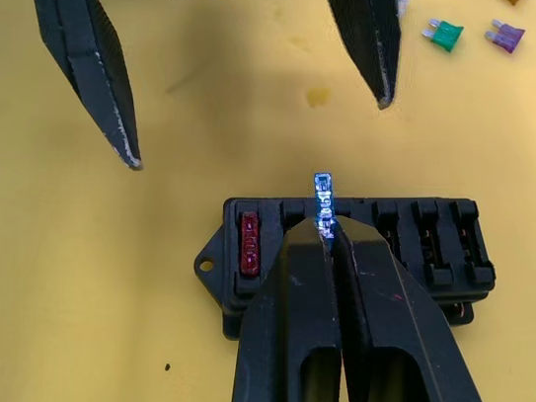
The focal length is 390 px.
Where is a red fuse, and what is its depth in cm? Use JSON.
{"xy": [250, 250], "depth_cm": 12.1}
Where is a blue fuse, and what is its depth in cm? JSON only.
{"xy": [325, 220], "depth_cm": 9.8}
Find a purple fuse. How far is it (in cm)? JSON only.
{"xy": [506, 38], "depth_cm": 20.5}
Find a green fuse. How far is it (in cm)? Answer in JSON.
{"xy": [445, 36], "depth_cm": 20.0}
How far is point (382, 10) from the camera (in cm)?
10.9
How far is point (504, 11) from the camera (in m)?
0.220
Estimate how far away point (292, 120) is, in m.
0.173
